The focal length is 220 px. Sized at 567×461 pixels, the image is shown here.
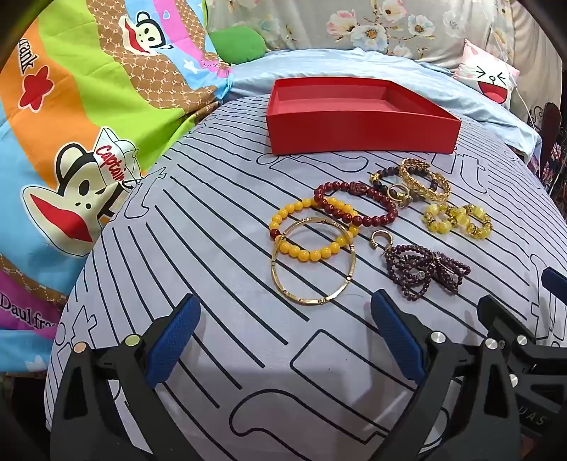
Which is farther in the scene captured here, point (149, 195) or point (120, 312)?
point (149, 195)

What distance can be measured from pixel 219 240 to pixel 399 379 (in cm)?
15.6

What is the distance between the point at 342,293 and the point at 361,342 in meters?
0.033

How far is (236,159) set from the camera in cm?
24.1

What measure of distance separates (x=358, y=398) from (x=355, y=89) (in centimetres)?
46.8

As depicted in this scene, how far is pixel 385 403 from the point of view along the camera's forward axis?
78mm

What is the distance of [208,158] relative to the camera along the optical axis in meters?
0.253

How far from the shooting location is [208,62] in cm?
54.8

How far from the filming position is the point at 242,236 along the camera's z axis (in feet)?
0.539

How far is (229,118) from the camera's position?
34.6 centimetres

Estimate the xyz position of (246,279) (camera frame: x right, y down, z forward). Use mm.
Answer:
(-25, 32, 140)

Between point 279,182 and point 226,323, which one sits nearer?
point 226,323

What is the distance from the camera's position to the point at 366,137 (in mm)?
210

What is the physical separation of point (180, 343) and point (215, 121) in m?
0.371

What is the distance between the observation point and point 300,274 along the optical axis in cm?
13.8

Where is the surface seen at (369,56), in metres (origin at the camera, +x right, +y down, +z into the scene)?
(0.448, -0.908, 0.804)

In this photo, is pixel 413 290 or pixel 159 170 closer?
pixel 413 290

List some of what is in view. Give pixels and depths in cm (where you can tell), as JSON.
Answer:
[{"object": "dark red bead bracelet", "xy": [356, 205]}, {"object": "shallow red cardboard box", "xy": [358, 131], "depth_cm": 20.6}, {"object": "bright cartoon-monkey quilt", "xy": [71, 124]}, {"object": "thin gold metal bangle", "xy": [313, 262]}, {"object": "yellow bead bracelet", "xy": [312, 230]}]
